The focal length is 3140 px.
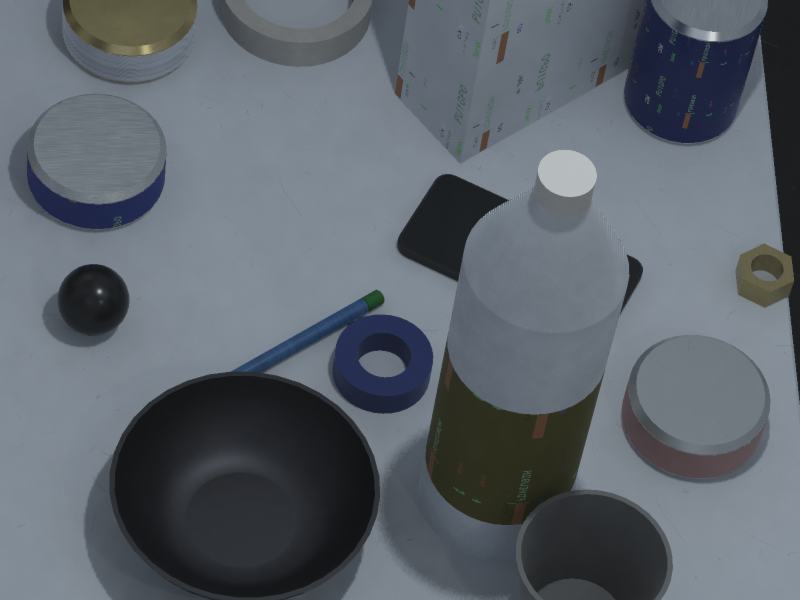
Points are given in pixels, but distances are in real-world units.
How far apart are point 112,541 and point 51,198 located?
0.232m

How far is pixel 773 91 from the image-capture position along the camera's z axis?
10.727 ft

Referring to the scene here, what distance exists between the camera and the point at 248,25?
1995 mm

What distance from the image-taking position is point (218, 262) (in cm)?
191.6

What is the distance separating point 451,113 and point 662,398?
239 millimetres

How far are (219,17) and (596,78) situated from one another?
247 millimetres

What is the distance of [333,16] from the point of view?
203.8cm

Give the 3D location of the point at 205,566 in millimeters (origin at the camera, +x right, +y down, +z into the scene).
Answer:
(-111, 152, 1787)

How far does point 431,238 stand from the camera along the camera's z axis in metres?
1.932

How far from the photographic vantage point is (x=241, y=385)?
1.821 m

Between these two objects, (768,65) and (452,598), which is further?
(768,65)

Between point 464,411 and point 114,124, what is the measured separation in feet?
1.131

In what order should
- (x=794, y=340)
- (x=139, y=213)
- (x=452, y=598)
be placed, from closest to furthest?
1. (x=452, y=598)
2. (x=139, y=213)
3. (x=794, y=340)

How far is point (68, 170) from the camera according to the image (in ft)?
6.238

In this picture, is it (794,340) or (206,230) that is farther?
(794,340)

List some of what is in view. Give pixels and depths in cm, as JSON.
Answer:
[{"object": "ball", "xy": [93, 300], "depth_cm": 184.4}]

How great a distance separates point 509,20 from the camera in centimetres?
188.3

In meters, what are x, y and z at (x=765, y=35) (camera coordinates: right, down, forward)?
(0.386, -0.279, 3.313)
